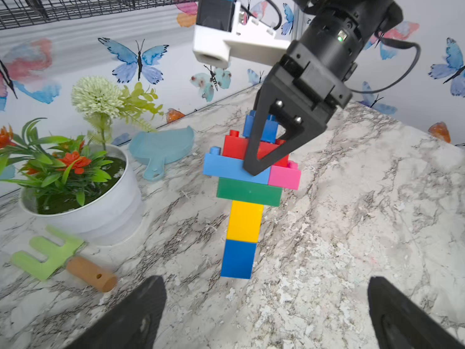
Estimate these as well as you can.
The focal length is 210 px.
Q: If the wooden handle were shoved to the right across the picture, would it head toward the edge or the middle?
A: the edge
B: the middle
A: B
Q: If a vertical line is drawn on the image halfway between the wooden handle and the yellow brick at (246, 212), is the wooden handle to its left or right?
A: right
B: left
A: B
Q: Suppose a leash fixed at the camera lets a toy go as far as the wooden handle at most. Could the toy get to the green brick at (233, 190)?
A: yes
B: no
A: A
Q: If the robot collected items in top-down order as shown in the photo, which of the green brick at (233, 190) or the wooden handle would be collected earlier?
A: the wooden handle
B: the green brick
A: B
